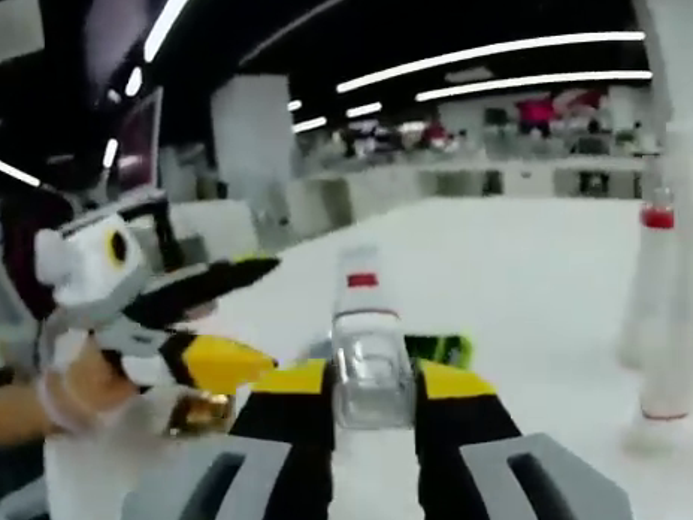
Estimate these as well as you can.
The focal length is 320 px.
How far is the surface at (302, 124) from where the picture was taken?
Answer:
477.1 centimetres
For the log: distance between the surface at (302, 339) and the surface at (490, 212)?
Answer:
61.6 centimetres
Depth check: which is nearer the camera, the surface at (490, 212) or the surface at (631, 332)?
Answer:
The surface at (631, 332)
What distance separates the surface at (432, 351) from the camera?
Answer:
27.5 centimetres
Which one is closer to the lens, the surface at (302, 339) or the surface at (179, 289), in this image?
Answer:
The surface at (179, 289)
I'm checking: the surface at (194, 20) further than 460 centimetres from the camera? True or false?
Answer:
False
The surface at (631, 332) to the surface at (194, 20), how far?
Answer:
422.5 centimetres
